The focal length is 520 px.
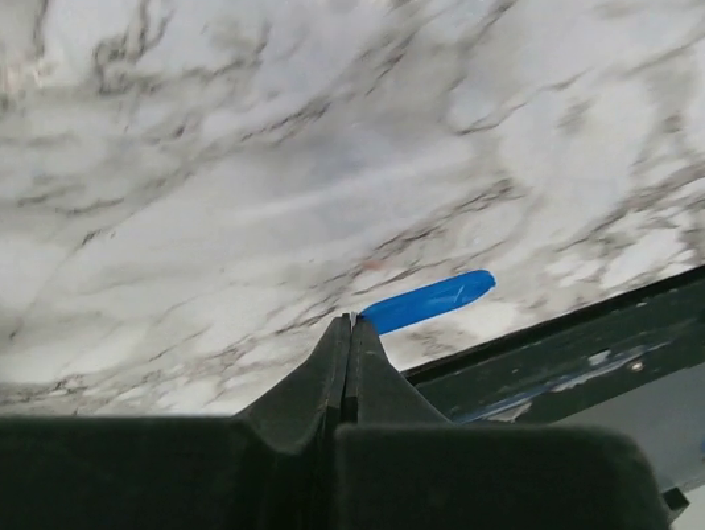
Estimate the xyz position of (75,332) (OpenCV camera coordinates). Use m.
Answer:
(-0.108, 0.026, 0.206)

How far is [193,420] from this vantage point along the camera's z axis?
0.035 metres

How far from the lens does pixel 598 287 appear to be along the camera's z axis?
307 millimetres

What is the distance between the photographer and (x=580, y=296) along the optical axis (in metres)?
0.307

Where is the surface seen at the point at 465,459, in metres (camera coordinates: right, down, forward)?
(0.007, 0.012, 0.032)

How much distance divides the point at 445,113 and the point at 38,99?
13.1cm

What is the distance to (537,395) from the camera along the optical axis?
0.373m

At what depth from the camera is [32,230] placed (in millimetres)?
173

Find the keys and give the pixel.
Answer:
(428,300)

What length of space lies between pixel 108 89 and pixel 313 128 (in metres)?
0.064

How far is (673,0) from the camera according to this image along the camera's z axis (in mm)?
189

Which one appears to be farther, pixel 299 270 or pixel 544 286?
pixel 544 286

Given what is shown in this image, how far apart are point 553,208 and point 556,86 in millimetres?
66

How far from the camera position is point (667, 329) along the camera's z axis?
37.5cm

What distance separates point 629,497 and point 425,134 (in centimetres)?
17.7

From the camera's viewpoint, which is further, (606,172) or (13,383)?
(606,172)

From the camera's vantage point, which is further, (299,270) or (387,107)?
(299,270)

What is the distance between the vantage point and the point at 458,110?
7.59 inches
